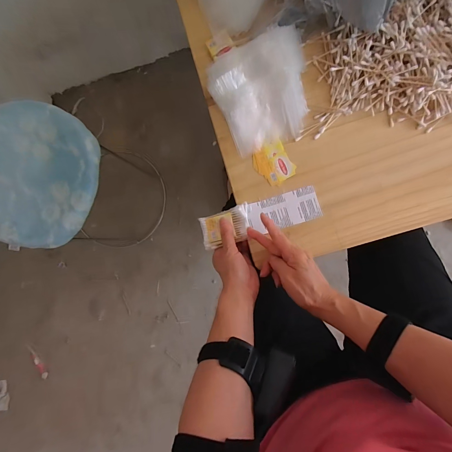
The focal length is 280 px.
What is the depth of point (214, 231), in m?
0.444
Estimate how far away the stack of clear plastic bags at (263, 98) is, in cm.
44.0
